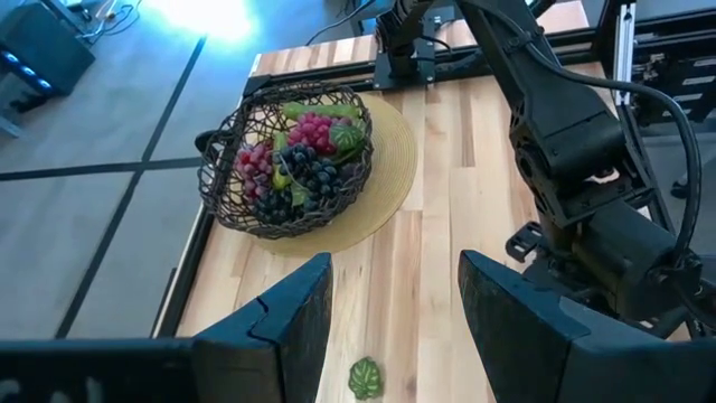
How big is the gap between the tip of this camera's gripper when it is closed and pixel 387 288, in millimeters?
454

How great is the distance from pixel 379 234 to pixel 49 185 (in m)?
2.690

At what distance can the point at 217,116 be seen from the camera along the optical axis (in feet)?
7.395

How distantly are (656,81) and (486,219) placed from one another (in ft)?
1.544

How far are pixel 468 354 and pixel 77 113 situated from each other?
330.5 centimetres

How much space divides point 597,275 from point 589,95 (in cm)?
15.0

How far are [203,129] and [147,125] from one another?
1.594ft

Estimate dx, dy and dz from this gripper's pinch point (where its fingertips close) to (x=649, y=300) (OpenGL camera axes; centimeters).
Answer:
(21.4, -5.5, -17.0)

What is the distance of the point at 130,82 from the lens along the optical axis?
9.007 feet

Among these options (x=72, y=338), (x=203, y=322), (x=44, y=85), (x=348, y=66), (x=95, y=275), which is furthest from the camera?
(x=44, y=85)

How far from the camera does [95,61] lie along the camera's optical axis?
307.2 cm

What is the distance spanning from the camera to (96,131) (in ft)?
8.243

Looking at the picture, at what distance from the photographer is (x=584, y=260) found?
31.1cm

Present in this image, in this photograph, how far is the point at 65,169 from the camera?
93.49 inches

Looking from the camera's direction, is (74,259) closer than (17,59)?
Yes

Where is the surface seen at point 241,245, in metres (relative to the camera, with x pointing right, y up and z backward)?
(-0.219, -0.074, -0.659)

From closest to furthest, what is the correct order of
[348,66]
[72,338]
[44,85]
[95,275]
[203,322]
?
1. [203,322]
2. [348,66]
3. [72,338]
4. [95,275]
5. [44,85]

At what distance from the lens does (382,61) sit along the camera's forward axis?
0.778m

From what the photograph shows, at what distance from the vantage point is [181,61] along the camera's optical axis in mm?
2712

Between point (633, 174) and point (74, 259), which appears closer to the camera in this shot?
point (633, 174)

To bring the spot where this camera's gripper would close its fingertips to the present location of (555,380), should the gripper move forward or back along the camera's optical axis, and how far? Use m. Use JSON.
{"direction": "back", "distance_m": 0.048}

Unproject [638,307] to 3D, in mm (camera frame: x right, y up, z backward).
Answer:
(217, -80, -281)

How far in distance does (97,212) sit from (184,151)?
0.591 meters

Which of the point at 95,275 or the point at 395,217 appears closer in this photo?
the point at 395,217

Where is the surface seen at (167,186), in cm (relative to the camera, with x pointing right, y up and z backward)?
(-110.2, 10.6, -204.4)

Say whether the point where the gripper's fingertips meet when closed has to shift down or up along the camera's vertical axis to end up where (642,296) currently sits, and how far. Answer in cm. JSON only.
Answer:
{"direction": "down", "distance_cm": 5.1}

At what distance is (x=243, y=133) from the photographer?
2.526 feet
